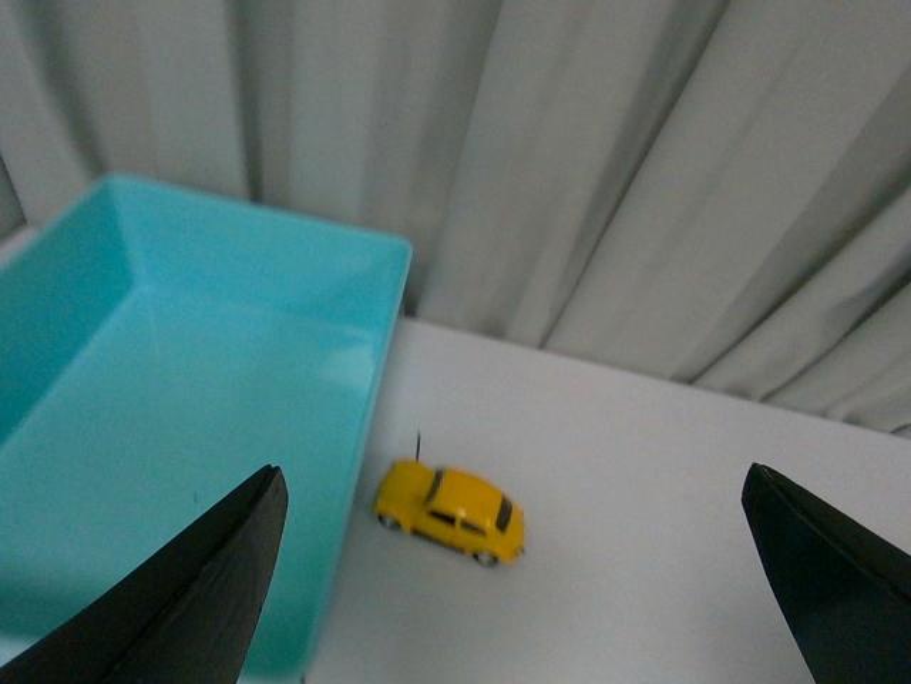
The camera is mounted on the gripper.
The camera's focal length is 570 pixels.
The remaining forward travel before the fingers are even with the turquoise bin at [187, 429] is 24.2 centimetres.
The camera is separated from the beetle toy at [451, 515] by 36.5 centimetres.
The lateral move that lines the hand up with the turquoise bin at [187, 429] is 19.8 centimetres left.
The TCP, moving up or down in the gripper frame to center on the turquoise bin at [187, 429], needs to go 18.0 centimetres down.
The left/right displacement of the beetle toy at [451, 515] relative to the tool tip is 1.1 centimetres left.
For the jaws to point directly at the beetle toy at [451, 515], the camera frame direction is down.
